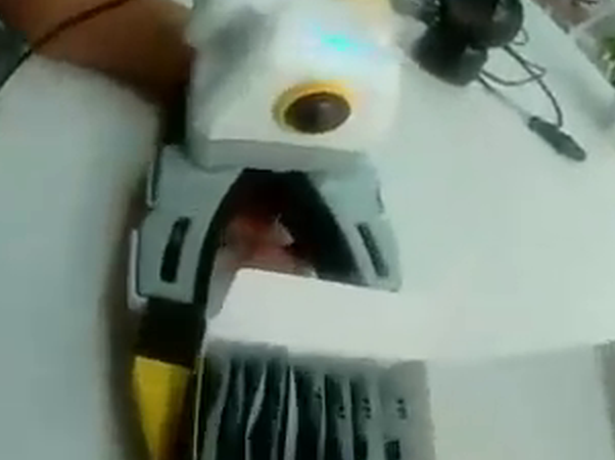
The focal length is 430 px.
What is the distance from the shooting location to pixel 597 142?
58.1 cm

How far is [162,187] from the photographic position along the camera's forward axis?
6.55 inches

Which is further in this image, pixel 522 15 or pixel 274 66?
pixel 522 15

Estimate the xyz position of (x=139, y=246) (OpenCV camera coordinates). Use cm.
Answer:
(-6.4, 0.5, 15.7)

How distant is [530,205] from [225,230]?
0.306 m

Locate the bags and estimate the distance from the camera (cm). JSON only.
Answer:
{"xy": [311, 420], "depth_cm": 12.1}

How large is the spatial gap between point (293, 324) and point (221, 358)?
0.024m

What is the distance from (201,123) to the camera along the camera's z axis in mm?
151

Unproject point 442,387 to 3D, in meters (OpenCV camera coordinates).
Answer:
(0.046, 0.053, 0.134)

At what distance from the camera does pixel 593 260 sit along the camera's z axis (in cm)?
36.3

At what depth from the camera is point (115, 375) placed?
6.76 inches

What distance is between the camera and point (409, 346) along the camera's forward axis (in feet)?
0.448

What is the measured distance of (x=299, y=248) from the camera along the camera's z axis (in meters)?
0.201

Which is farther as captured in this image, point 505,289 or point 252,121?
point 505,289

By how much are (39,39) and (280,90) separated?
0.823ft

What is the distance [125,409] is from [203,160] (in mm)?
110

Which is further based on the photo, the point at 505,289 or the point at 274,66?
the point at 505,289

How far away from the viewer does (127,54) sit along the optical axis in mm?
267
